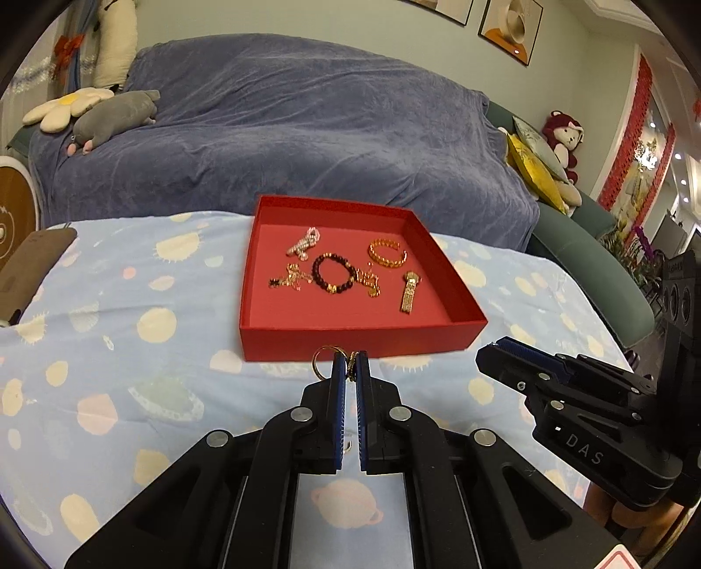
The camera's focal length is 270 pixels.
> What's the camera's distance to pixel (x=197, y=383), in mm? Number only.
188
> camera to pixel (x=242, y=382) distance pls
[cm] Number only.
20.2
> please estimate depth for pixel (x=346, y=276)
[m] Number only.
0.343
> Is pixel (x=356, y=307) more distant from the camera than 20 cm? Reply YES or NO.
YES
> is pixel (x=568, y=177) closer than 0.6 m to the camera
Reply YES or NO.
NO
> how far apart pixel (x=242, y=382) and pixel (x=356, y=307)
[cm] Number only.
15.4
